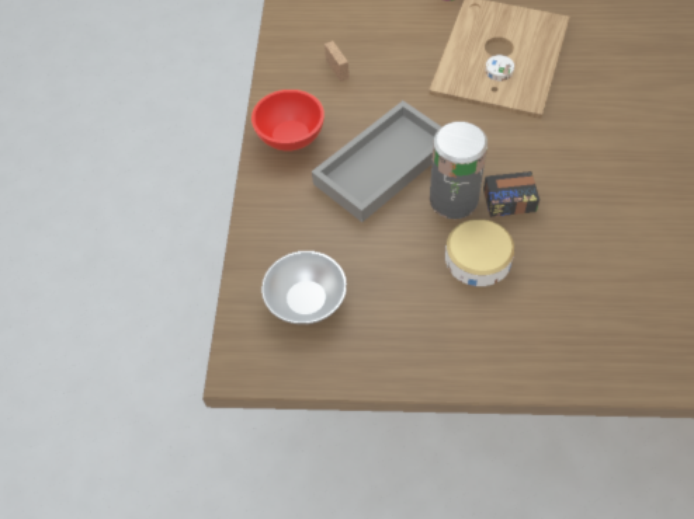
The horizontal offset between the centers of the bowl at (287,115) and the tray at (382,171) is 6 inches.
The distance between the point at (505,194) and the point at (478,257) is 4 inches.
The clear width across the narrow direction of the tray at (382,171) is 3 inches.
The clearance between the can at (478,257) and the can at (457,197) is 1 inch.
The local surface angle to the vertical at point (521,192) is 89 deg.
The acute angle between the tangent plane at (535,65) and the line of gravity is 90 deg.
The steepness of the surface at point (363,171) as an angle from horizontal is 0 deg.
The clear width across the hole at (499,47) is 2 inches.
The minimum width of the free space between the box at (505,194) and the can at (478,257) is 1 inch.
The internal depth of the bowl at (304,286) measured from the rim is 1 inch.
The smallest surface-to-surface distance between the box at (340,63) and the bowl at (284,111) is 3 inches.
